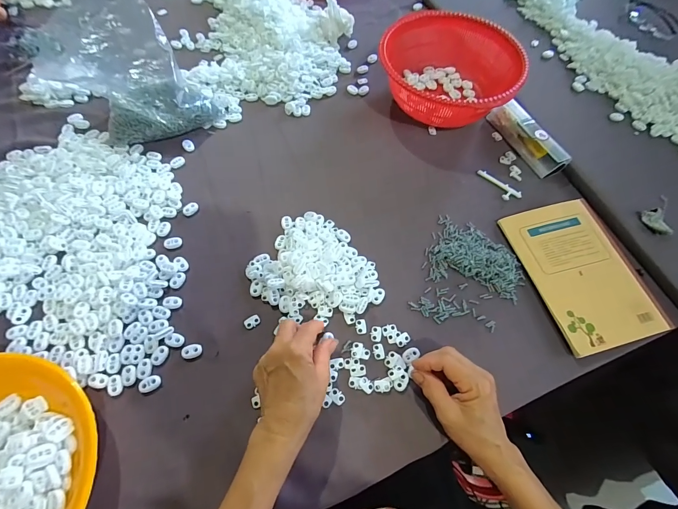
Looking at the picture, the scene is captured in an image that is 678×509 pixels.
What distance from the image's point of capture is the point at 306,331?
348 mm

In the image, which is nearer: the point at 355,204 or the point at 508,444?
the point at 508,444

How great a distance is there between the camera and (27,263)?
44.1 cm

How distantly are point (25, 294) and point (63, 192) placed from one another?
14.9cm

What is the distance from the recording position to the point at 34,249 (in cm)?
45.1

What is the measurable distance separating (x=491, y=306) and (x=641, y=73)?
0.569m

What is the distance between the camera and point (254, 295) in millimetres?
428

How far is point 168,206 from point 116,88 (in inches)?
7.70

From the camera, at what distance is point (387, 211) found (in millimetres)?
507

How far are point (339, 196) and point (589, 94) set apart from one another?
1.758 feet

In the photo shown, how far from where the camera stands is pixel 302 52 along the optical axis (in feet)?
2.103

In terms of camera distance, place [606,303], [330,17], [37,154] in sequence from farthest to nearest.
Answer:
[330,17] → [37,154] → [606,303]

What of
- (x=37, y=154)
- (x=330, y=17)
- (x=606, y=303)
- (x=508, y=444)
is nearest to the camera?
(x=508, y=444)

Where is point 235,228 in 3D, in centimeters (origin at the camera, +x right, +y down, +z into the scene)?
(-14.6, -3.6, 47.9)

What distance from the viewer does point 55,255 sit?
45.1cm

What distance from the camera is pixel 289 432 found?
0.292m

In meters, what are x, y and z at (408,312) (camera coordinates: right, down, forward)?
(0.091, 0.075, 0.421)

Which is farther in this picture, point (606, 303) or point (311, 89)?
point (311, 89)

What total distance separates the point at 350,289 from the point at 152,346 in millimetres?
244

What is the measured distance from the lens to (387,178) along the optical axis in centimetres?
54.0

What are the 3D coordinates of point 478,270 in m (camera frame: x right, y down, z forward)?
(0.192, 0.022, 0.446)

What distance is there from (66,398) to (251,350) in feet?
0.609
